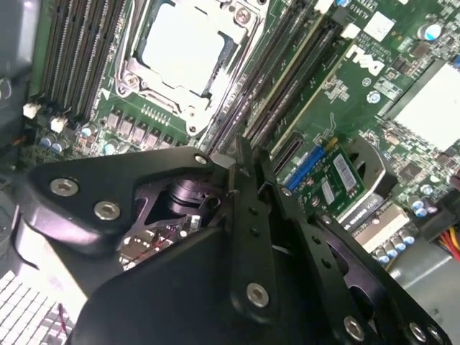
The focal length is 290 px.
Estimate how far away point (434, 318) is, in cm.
20.2
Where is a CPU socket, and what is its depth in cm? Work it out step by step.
Location: (192, 48)
Edge pixels: (142, 20), (239, 74)
Apparent span = √((239 − 142)² + (74 − 20)²) = 111 px
Physical span ≈ 6.7 cm
Depth = focal length × physical span / apparent span = 290 × 6.7 / 111 = 17.5 cm
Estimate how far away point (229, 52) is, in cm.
17.5
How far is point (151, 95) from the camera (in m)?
0.194
